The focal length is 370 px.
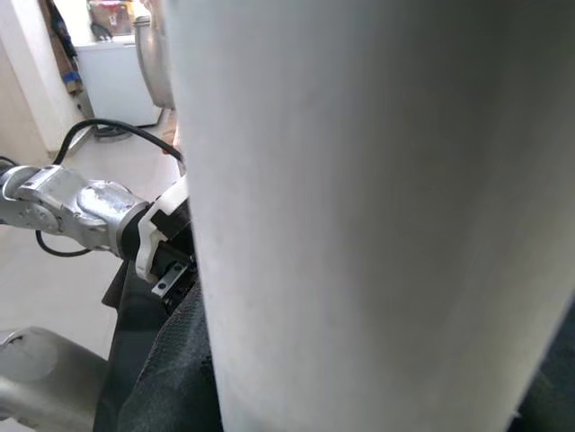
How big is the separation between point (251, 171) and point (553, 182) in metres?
0.037

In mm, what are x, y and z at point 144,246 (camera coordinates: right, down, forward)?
(-107, 26, 269)

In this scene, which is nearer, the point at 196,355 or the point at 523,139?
the point at 523,139

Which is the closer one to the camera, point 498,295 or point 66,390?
point 498,295

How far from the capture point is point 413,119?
0.131 ft

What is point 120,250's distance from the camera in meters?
0.297

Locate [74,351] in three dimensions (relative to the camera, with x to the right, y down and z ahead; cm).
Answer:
(-23.5, 15.4, 39.5)

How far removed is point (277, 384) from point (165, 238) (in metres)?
0.225

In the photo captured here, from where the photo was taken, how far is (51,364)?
1.214ft

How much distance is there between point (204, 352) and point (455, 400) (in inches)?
1.78

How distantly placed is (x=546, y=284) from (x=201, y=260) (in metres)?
0.054

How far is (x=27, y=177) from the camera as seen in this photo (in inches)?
13.41

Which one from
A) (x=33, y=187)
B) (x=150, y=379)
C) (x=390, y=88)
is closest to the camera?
(x=390, y=88)

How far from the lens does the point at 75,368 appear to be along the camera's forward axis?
38.7 cm

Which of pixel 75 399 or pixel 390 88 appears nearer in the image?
pixel 390 88

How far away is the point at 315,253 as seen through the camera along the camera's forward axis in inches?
1.94

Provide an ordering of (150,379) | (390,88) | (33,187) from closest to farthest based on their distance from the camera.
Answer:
(390,88), (150,379), (33,187)

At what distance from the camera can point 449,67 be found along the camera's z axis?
37 millimetres

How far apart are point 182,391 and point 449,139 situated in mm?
59

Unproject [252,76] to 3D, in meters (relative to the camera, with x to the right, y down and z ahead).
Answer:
(-0.004, -0.016, 0.043)

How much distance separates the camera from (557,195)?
44 millimetres

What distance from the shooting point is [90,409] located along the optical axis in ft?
1.278
